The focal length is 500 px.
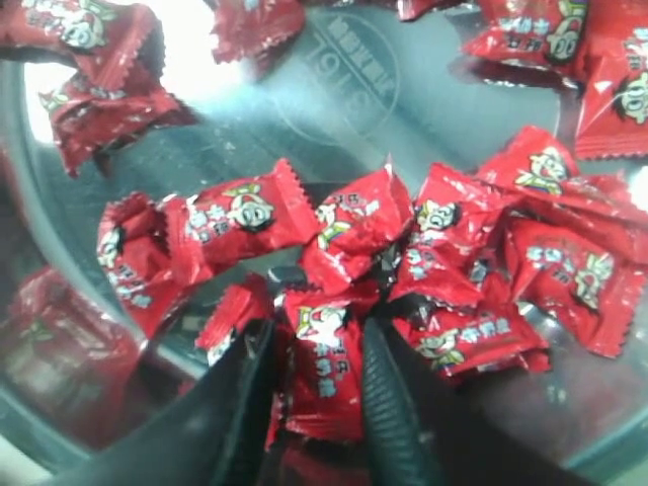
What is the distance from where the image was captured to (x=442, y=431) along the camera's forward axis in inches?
2.84

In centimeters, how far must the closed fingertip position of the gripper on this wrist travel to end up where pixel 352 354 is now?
1.3

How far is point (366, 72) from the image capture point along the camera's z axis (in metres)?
0.150

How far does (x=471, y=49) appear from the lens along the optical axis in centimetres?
13.5

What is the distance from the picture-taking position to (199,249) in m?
0.130

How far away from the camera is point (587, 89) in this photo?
13.4 centimetres

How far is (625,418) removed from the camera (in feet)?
0.401

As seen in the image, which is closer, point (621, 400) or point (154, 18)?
point (621, 400)

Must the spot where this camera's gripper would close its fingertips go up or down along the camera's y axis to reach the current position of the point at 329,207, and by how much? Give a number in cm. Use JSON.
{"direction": "up", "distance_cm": 3.6}

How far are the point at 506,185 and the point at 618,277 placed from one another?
36 millimetres

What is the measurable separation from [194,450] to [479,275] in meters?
0.093

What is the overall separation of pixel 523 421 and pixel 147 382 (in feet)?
0.334

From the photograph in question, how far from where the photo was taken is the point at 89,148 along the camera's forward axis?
0.142 metres

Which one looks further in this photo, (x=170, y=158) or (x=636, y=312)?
(x=170, y=158)

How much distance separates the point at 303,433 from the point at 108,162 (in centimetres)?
9.8

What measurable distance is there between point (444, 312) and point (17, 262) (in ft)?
0.388

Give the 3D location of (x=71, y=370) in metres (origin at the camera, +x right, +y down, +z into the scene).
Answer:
(-0.065, 0.038, 0.130)

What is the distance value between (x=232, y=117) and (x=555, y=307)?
10.6 cm

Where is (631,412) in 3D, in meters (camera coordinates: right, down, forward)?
(0.075, 0.046, 0.122)

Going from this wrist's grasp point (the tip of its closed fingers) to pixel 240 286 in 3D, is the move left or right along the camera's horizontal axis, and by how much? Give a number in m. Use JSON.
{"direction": "left", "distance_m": 0.022}

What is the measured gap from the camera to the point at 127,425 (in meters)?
0.127

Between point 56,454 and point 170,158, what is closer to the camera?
point 56,454

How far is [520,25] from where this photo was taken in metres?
0.125

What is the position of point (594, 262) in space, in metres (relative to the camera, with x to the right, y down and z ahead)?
(0.069, 0.010, 0.128)

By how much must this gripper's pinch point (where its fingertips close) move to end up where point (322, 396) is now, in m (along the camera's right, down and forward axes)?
(0.001, 0.013, 0.010)
